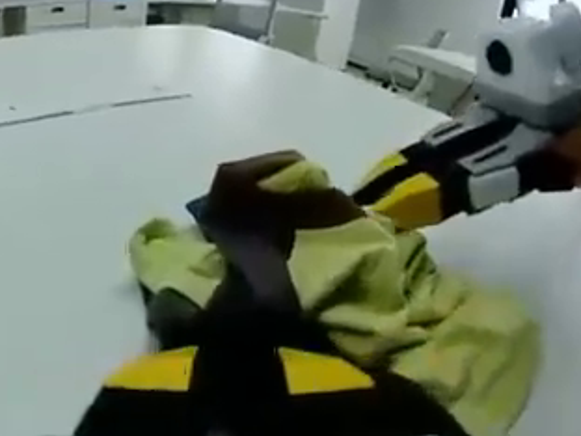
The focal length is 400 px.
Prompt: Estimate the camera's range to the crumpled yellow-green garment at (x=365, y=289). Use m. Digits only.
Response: 0.164

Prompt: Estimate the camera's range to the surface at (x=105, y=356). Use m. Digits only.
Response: 0.159

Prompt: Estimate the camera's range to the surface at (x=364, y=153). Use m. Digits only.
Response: 0.440

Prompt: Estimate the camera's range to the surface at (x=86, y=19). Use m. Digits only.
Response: 1.883

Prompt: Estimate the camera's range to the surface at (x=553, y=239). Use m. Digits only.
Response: 0.365

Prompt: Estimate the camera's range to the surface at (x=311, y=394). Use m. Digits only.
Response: 0.093

